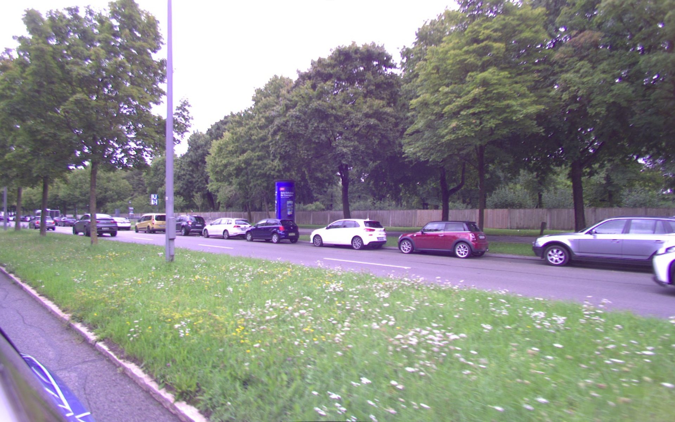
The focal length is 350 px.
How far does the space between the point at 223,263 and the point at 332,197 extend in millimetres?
64456

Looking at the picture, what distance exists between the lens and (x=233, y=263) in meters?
8.69

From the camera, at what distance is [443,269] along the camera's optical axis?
10.2 meters

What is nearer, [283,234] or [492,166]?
[283,234]

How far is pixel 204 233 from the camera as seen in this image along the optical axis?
26.0 m

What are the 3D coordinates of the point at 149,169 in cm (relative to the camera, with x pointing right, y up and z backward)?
(-628, 135, -1204)

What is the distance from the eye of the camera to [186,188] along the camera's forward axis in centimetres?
7096

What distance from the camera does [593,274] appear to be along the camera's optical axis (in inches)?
376

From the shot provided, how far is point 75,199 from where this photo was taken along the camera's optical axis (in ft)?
220

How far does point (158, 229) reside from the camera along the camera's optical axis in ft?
105

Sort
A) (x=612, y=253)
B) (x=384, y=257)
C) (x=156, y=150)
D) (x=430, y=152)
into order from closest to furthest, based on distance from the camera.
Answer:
(x=612, y=253), (x=156, y=150), (x=384, y=257), (x=430, y=152)

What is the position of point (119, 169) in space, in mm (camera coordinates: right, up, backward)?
(-7527, 1376, -12385)

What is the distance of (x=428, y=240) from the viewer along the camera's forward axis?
14260 millimetres

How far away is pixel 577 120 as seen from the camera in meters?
16.2

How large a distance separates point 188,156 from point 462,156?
62715mm

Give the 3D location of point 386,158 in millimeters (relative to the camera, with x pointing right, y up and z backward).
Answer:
(3566, 3295, -22956)

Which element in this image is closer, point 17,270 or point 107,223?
point 17,270

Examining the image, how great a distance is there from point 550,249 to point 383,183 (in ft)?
55.2

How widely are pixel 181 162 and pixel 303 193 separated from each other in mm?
30130

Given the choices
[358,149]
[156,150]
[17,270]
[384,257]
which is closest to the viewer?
[17,270]

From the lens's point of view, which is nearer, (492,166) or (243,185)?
(492,166)

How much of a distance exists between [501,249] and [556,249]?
4.02 m

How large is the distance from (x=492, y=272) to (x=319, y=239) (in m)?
10.2
